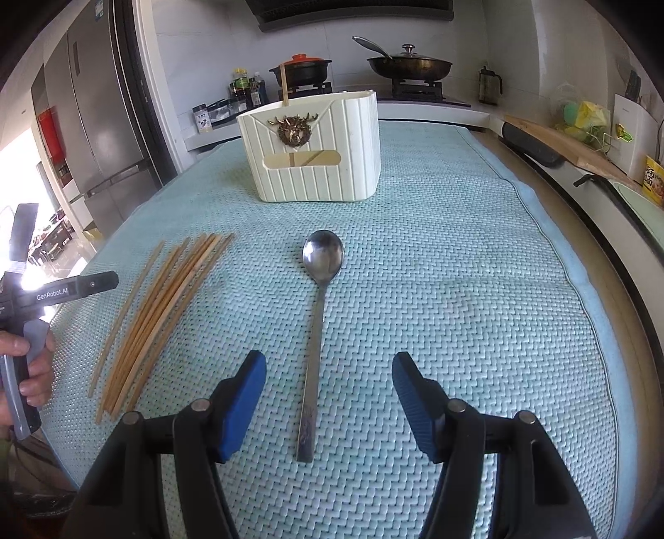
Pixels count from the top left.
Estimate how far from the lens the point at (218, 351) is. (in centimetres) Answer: 17.5
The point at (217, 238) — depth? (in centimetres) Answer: 28.2
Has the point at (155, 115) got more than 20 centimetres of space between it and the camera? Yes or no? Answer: Yes.
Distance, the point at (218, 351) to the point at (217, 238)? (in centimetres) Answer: 15.9
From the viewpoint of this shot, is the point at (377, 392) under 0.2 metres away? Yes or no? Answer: Yes.
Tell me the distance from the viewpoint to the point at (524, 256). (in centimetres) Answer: 19.7
